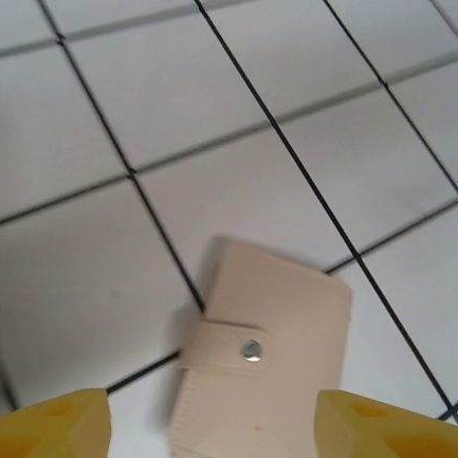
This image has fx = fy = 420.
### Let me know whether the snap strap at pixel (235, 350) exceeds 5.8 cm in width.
no

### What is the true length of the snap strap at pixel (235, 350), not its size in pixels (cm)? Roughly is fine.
approx. 4 cm

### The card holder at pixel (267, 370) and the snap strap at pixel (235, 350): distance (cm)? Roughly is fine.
approx. 2 cm

